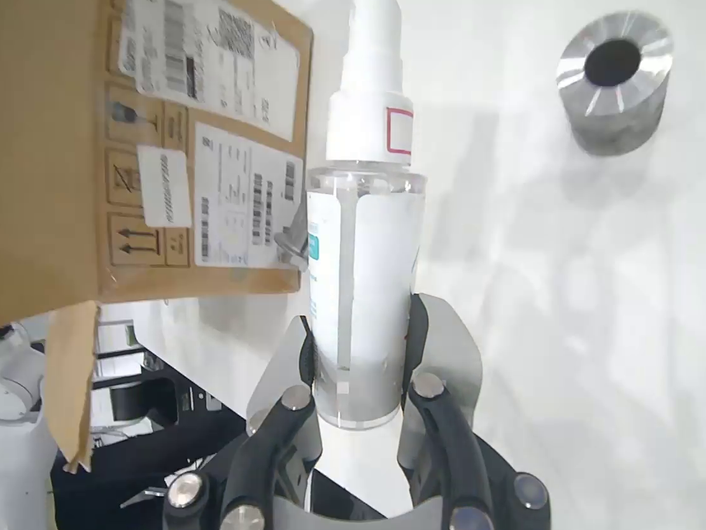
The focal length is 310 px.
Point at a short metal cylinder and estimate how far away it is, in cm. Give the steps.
Pixel: (613, 90)
Endpoints: (556, 84), (668, 84)
Apparent size = 668 - 556 = 112 px
True size ≈ 3.9 cm
Depth = focal length × true size / apparent size = 310 × 3.9 / 112 = 10.8 cm
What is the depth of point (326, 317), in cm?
10.2
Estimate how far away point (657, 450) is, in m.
0.146
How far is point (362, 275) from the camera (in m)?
0.094
